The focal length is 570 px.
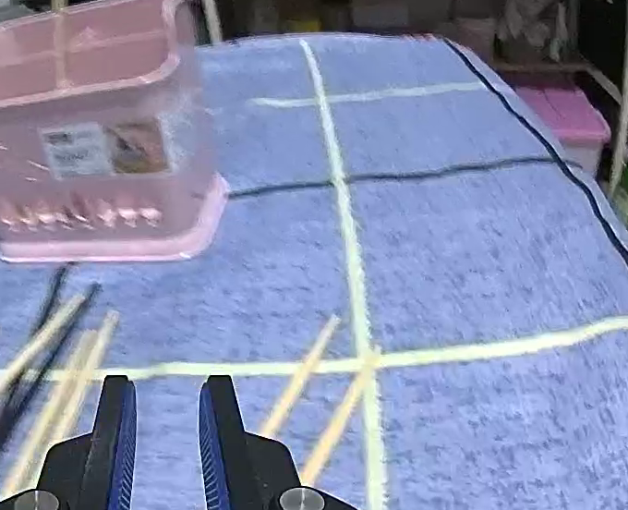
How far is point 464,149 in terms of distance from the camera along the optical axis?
39.7cm

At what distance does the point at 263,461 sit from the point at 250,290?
201mm

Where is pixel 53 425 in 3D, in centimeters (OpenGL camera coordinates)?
(-11.2, -7.7, -22.5)

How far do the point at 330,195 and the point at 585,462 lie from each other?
0.736 ft

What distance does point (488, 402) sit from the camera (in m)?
0.227

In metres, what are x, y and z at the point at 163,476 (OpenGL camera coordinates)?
(-0.056, -0.088, -0.207)

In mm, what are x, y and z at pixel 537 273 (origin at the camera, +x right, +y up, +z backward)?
(120, -9, -285)

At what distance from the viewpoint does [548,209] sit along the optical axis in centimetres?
32.8

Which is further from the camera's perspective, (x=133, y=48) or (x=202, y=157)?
(x=202, y=157)

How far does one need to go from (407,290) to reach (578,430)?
4.41 inches

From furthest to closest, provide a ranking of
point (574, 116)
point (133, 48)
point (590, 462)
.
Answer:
1. point (574, 116)
2. point (133, 48)
3. point (590, 462)

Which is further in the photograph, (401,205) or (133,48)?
(401,205)

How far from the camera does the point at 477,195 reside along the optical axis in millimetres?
347

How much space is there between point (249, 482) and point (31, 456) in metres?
0.174

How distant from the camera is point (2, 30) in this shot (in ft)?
1.069

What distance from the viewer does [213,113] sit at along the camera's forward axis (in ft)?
1.597

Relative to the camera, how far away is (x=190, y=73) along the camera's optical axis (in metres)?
0.314

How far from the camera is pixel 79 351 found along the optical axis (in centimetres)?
26.3

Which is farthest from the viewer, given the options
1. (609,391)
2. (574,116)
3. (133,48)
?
(574,116)

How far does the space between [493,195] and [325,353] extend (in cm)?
16.2

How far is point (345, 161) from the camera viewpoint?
399mm

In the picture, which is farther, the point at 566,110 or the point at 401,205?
the point at 566,110

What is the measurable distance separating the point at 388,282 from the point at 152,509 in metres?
0.159
